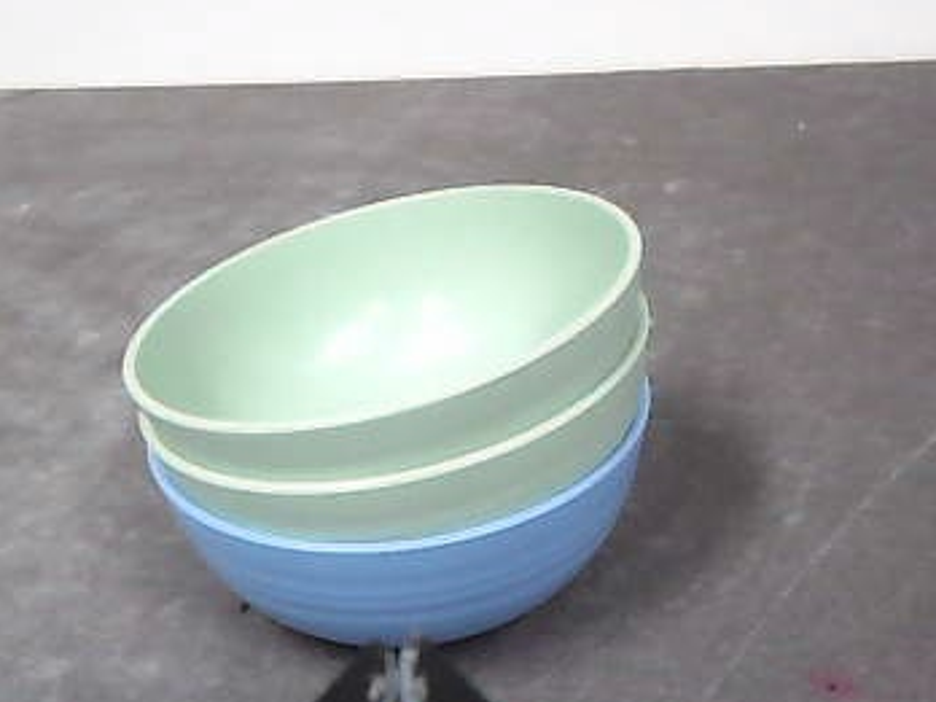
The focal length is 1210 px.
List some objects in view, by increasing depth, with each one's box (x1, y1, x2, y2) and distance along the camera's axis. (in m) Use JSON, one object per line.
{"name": "light green bowl", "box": [140, 315, 648, 541], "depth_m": 0.271}
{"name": "blue bowl", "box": [148, 385, 651, 646], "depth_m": 0.284}
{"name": "light green bowl", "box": [124, 186, 640, 479], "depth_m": 0.365}

